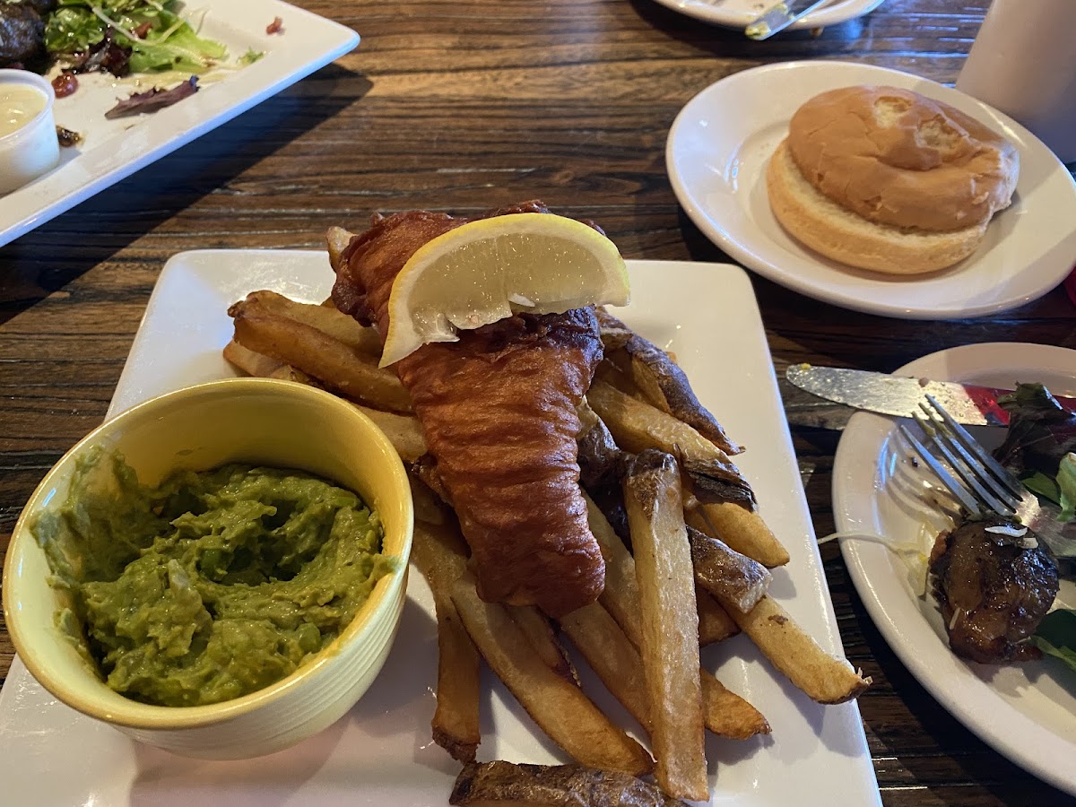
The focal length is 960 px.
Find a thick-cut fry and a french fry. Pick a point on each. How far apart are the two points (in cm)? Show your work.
Thick-cut fry: at (450, 641), depth: about 28.5 cm
French fry: at (666, 624), depth: about 26.9 cm
Difference across the image: about 6.3 cm
Depth difference = 28.5 - 26.9 = 1.6 cm
Total distance = sqrt(difference across the image^2 + depth difference^2) = sqrt(6.3^2 + 1.6^2) = 6.5 cm
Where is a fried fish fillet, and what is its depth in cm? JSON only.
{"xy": [495, 421], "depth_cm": 27.1}
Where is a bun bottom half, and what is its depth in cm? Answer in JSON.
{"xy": [856, 228], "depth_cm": 44.4}
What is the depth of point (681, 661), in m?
0.267
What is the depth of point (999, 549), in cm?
31.3
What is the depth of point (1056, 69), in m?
0.506
